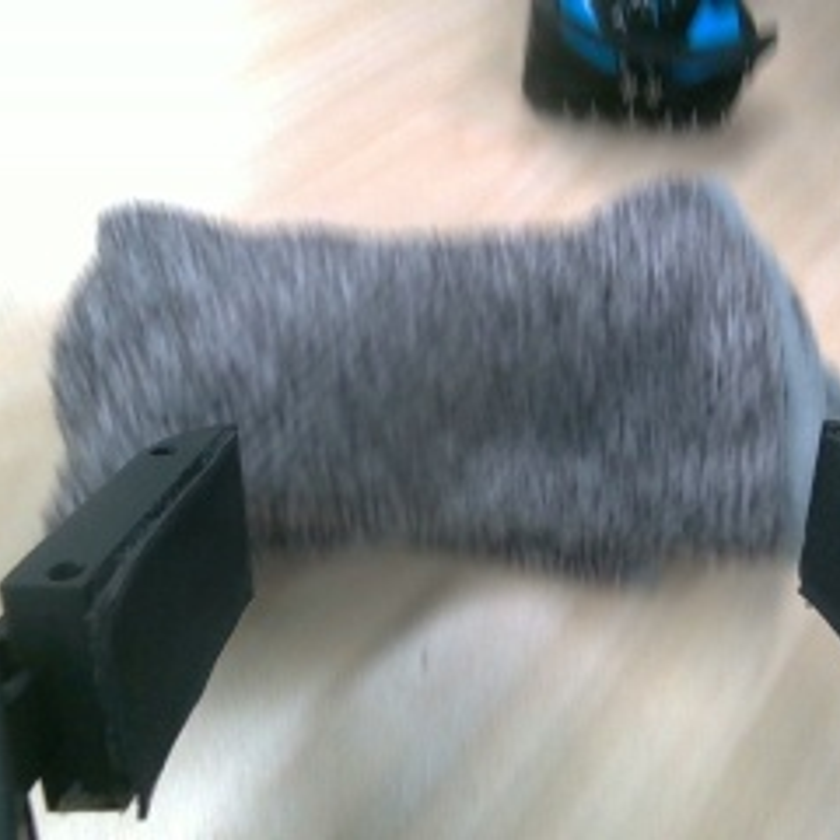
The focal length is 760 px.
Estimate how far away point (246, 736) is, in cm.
13.5
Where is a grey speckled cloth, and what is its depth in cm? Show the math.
Position in the image: (540, 393)
Edges: (463, 236), (463, 547)
Apparent size = 547 − 236 = 311 px
Real size ≈ 6.1 cm
Distance = focal length × real size / apparent size = 760 × 6.1 / 311 = 14.9 cm
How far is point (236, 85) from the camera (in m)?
0.232
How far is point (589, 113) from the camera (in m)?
0.232
